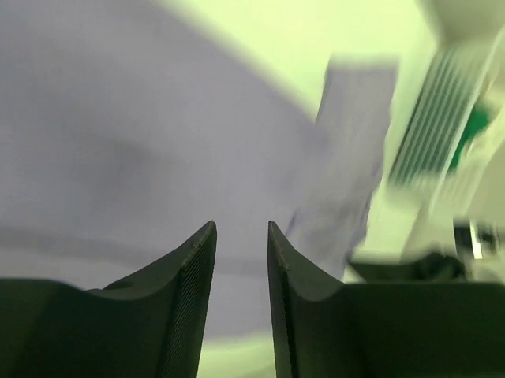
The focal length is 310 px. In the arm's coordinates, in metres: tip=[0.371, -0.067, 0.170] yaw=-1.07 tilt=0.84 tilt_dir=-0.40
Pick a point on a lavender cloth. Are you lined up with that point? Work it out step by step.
Lavender cloth: pixel (139, 135)
Where the gripper would land, going straight down: (118, 153)
Offset right in the picture ≈ 0.021 m
Offset up in the picture ≈ 0.013 m
Picture right, in the arm's axes = (cos(yaw), sin(yaw)) = (cos(-1.07), sin(-1.07)) = (0.480, -0.877)
Picture up, in the arm's axes = (-sin(yaw), cos(yaw)) = (0.877, 0.480)
Move = offset right × picture right + offset up × picture up = 0.021 × (0.480, -0.877) + 0.013 × (0.877, 0.480) = (0.021, -0.012) m
New position = tip + move = (0.371, -0.067) + (0.021, -0.012) = (0.392, -0.079) m
Distance to move = √(0.021² + (-0.012)²) = 0.024 m
Lined up (within 0.02 m)? 0.024 ≥ 0.02, so no
